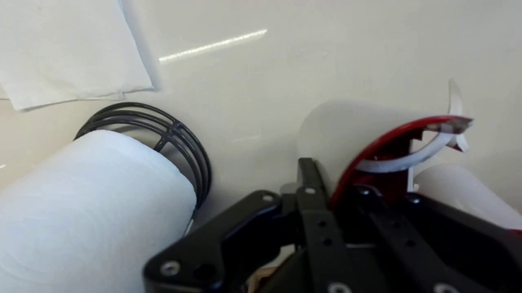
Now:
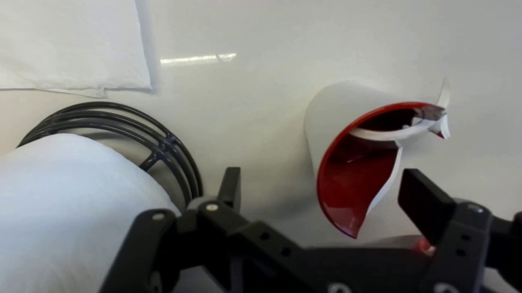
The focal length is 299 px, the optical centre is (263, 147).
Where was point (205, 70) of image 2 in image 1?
[192, 67]
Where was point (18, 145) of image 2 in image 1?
[74, 142]
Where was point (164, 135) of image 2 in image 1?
[171, 122]
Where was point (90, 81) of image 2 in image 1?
[111, 88]
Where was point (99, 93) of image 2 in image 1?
[120, 96]
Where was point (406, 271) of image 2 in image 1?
on the gripper
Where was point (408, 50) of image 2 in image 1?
[358, 22]
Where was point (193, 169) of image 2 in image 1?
[198, 146]
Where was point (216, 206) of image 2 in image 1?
on the gripper
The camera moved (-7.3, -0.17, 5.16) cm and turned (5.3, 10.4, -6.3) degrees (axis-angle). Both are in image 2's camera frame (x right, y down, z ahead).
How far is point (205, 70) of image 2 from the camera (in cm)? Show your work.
Same point in image 1: (192, 67)
Lens distortion: small
With the camera's turn undone = (192, 67) rotated by (-5.3, -10.4, 6.3) degrees = (142, 82)
Parallax in x = 142 − 205 = -63 px
Pixels from centre = 142 − 263 = -121 px
Depth = (focal length × move right − pixels from centre × move ahead) ÷ parallax = (299 × (-7.3) − (-121) × 5.16) ÷ (-63) = (-2182.7 − (-624.36)) ÷ (-63) = -1558.34 ÷ (-63) = 24.7 cm
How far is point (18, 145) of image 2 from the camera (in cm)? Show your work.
Same point in image 1: (74, 142)
Lens distortion: small
With the camera's turn undone = (74, 142) rotated by (-5.3, -10.4, 6.3) degrees = (-12, 144)
Parallax in x = -12 − 18 = -30 px
Pixels from centre = -12 − 263 = -275 px
Depth = (focal length × move right − pixels from centre × move ahead) ÷ parallax = (299 × (-7.3) − (-275) × 5.16) ÷ (-30) = (-2182.7 − (-1419)) ÷ (-30) = -763.7 ÷ (-30) = 25.5 cm
